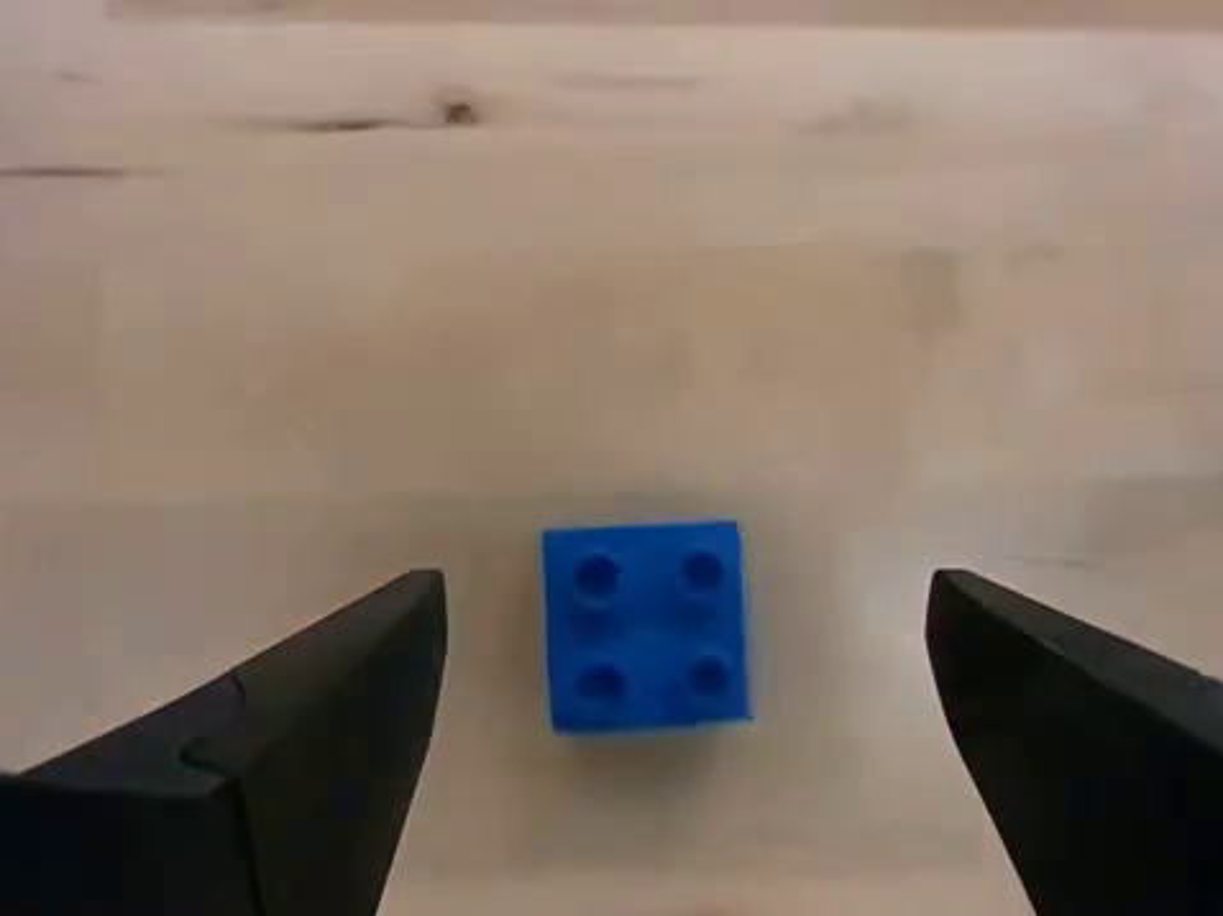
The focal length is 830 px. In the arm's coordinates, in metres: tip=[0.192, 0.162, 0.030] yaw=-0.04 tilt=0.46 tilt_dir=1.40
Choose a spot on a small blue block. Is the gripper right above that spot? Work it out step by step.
Small blue block: pixel (646, 628)
Where the gripper would land: (679, 606)
Offset right in the image ≈ -0.006 m
Offset up in the image ≈ -0.003 m
Image right, in the arm's axes = (cos(yaw), sin(yaw)) = (cos(-0.04), sin(-0.04)) = (0.999, -0.040)
Image up, in the arm's axes = (-sin(yaw), cos(yaw)) = (0.040, 0.999)
Move = offset right × image right + offset up × image up = -0.006 × (0.999, -0.040) + (-0.003) × (0.040, 0.999) = (-0.006, -0.003) m
Target = tip + move = (0.192, 0.162) + (-0.006, -0.003) = (0.186, 0.159) m
Length of the move = √((-0.006)² + (-0.003)²) = 0.007 m
Lined up (within 0.02 m)? 0.007 < 0.02, so yes
